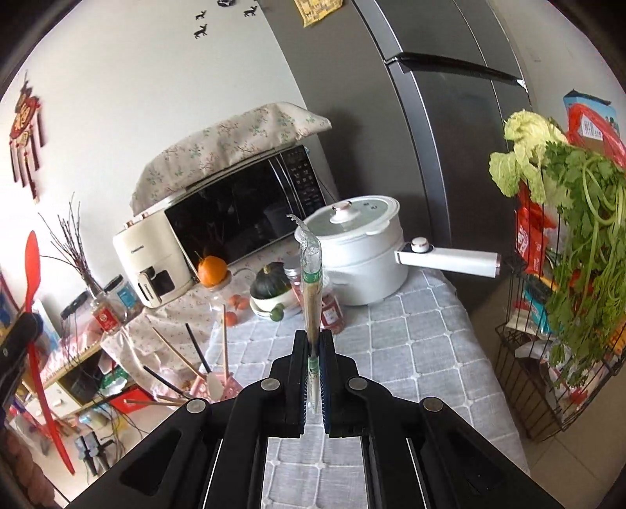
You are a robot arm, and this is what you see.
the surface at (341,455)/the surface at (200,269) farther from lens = The surface at (200,269).
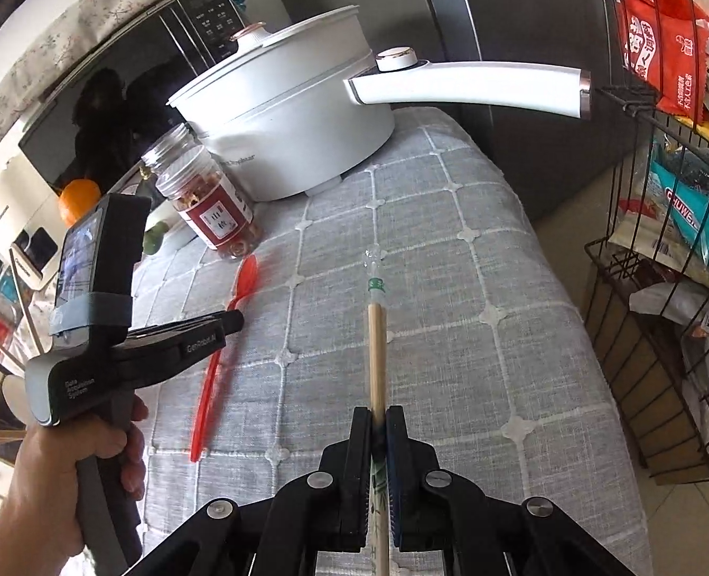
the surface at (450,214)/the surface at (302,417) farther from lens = The surface at (450,214).
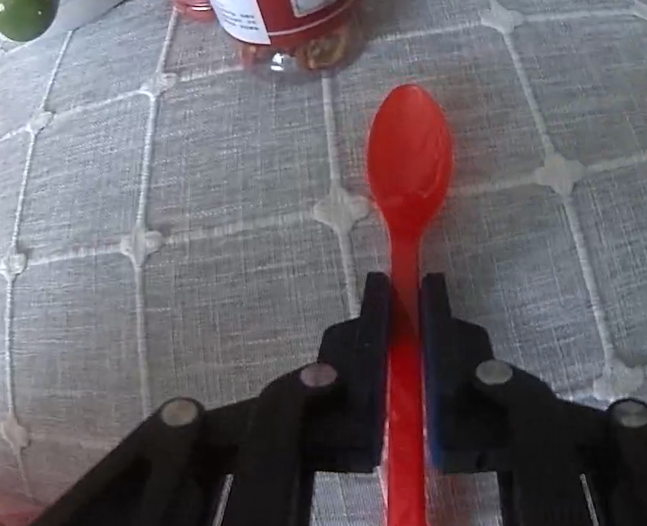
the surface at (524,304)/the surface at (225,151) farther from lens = The surface at (225,151).
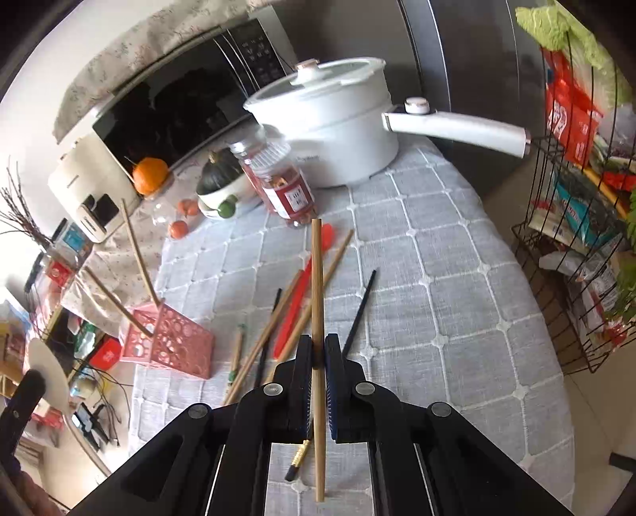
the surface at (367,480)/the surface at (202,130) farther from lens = The surface at (202,130).
